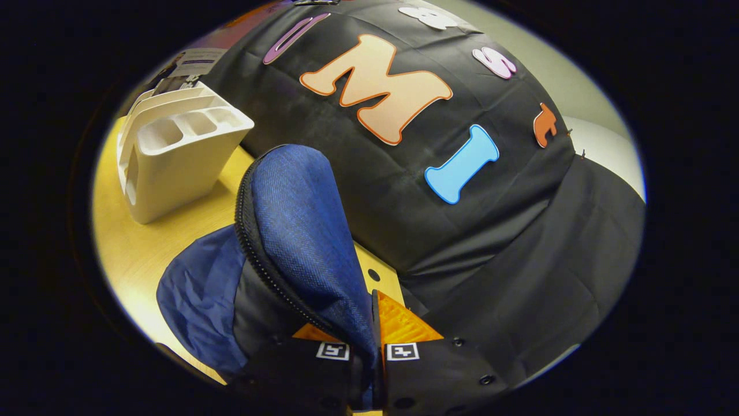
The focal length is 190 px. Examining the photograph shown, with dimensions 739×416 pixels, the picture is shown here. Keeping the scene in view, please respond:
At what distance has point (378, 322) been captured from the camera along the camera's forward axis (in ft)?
0.300

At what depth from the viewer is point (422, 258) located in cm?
64.1

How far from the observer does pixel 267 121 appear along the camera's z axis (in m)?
0.427

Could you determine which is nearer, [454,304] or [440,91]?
[440,91]

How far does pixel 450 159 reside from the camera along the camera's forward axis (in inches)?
19.15

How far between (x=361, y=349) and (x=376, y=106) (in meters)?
0.527

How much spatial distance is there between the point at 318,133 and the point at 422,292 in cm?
77.9

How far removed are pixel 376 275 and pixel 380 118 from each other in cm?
51.4

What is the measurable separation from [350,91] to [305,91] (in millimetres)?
129

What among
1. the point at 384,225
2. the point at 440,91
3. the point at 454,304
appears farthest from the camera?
the point at 454,304

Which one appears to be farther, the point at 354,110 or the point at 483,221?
the point at 483,221

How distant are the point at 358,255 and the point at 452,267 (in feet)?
1.306

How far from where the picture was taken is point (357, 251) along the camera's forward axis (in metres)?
0.579

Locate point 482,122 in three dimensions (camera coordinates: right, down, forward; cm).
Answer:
(35.3, -32.1, 43.3)

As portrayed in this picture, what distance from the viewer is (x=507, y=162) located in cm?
49.7

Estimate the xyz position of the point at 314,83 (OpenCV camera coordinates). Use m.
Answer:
(-0.153, -0.403, 0.371)

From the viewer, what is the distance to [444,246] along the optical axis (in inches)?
24.36

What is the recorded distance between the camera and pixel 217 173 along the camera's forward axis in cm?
26.5

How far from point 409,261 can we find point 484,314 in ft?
1.469

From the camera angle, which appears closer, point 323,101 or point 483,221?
point 323,101

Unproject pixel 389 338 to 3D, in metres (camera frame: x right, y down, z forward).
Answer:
(0.011, 0.076, 0.077)

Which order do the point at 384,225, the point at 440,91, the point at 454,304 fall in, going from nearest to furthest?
1. the point at 440,91
2. the point at 384,225
3. the point at 454,304

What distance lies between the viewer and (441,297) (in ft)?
2.293
